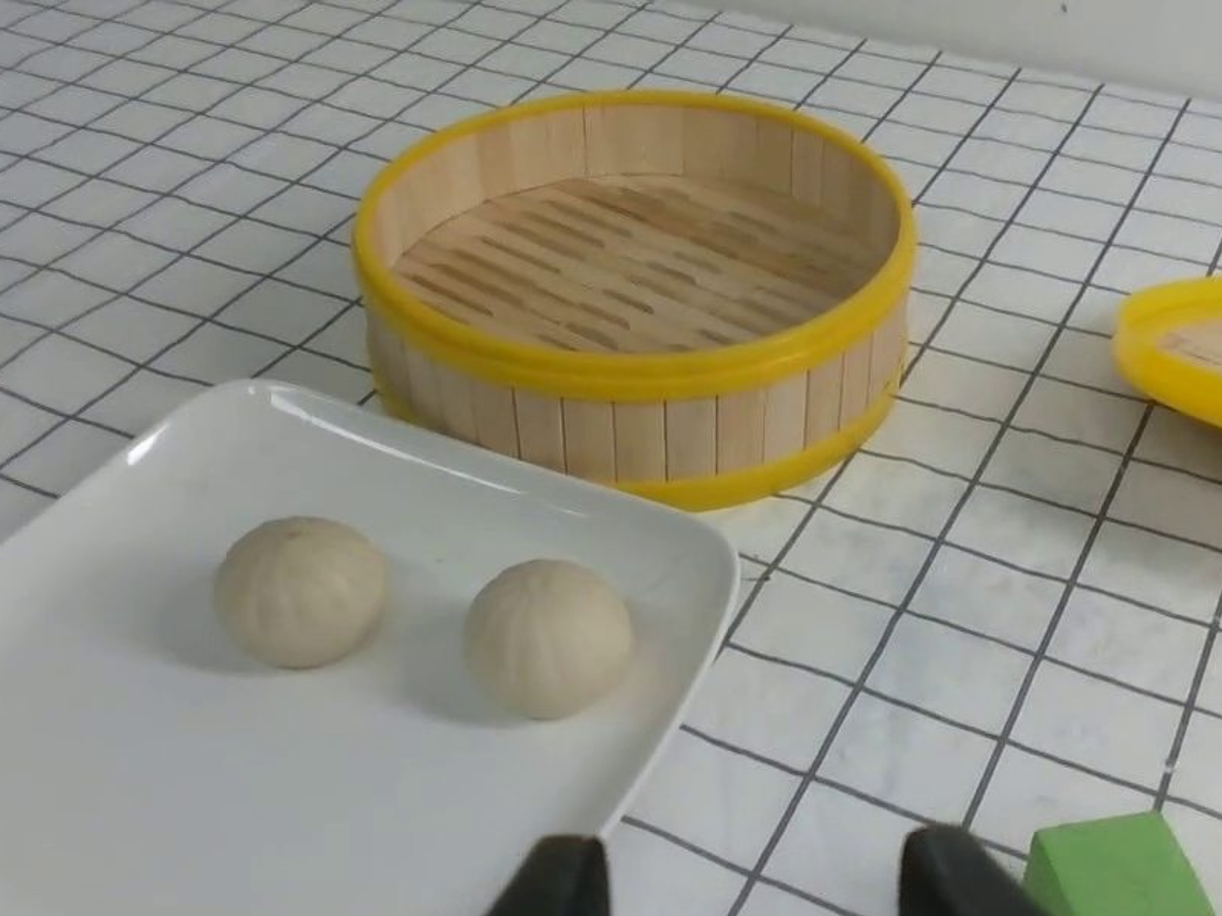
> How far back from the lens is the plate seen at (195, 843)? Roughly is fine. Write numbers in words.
Forty centimetres
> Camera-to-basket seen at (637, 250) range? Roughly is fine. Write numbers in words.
Sixty-one centimetres
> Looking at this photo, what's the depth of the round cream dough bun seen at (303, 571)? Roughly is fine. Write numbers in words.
Forty-three centimetres
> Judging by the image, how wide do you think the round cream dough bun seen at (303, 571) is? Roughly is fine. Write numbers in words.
Five centimetres
